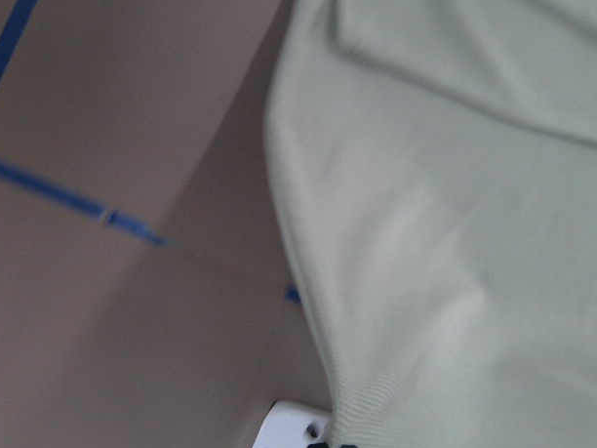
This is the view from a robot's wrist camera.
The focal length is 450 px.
- depth of point (503, 119)
Measure in inches. Digits only.
= 14.9
- Find the distance between point (163, 331) and the camera. Measure in inches. Digits only.
= 13.1
- What's the distance to point (456, 123) from the camera position, in inches? Digits only.
= 14.5
